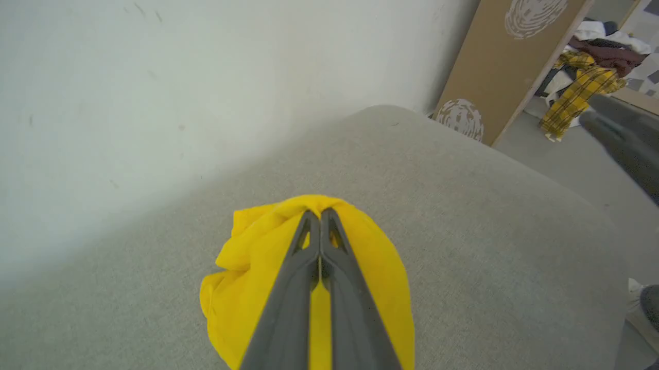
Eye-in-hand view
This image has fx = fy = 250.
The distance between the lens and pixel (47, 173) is 0.308 m.
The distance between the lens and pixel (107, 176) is 0.359 m.
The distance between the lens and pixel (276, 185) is 0.384 m.
